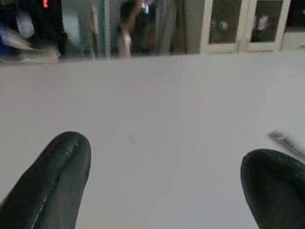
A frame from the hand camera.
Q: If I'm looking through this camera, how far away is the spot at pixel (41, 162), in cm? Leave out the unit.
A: 7.8
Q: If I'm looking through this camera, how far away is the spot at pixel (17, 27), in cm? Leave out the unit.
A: 96.2
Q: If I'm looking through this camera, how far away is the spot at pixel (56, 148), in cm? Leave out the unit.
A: 8.6
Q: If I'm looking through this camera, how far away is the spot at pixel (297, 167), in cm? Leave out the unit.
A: 8.1
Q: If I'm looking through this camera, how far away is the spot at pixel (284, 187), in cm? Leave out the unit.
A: 7.8
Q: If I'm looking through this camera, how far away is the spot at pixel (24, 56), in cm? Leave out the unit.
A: 82.5
